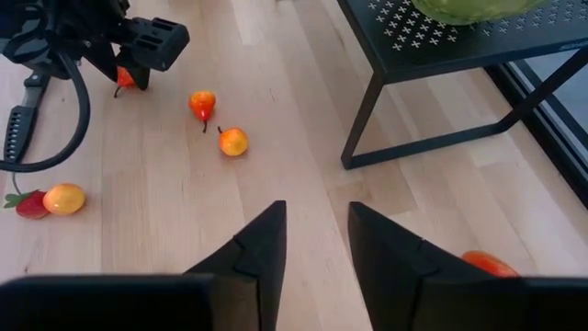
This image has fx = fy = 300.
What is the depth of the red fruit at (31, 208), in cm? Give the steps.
Physical span: about 2.3 cm
Opposite edges: (29, 194), (33, 218)
Span in pixels = sqrt((33 - 29)^2 + (218 - 194)^2) = 24 px
Depth = focal length * physical span / span in pixels = 300 * 2.3 / 24 = 28.8 cm
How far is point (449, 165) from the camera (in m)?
0.358
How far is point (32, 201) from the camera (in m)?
0.288
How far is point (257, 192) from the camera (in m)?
0.326
